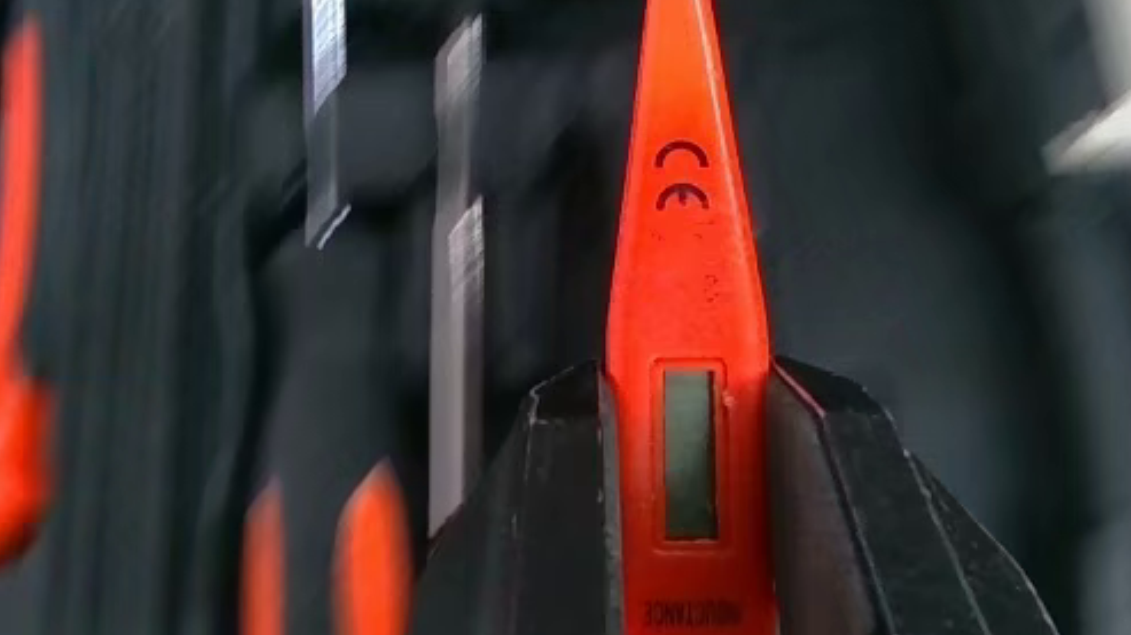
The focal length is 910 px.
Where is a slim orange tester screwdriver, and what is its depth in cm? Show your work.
Pixel: (689, 356)
Opposite edges: (608, 337), (766, 332)
Apparent span = sqrt((766 - 608)^2 + (337 - 332)^2) = 158 px
True span: about 1.6 cm
Depth = focal length * true span / apparent span = 910 * 1.6 / 158 = 9.2 cm
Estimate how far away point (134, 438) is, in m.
0.129
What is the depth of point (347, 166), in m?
0.142
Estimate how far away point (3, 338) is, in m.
0.140
